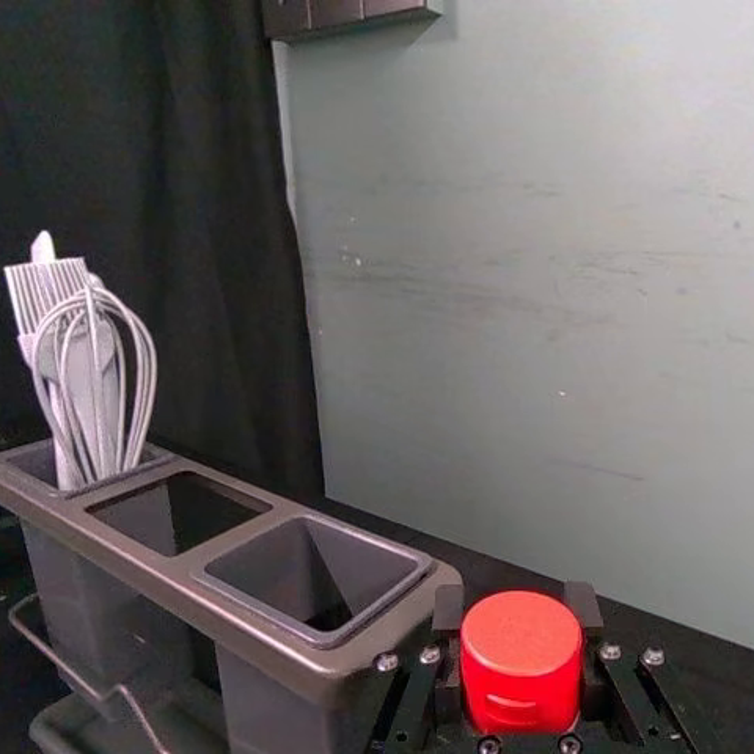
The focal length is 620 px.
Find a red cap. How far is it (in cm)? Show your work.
Position in the image: (520, 636)
Endpoints: (461, 662), (580, 662)
Span in pixels = 580 - 461 = 119 px
Real span ≈ 2.5 cm
Distance = focal length · real span / span in pixels = 620 · 2.5 / 119 = 13.0 cm
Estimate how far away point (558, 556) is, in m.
0.825
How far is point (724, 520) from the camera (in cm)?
69.1
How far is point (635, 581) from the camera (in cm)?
77.1
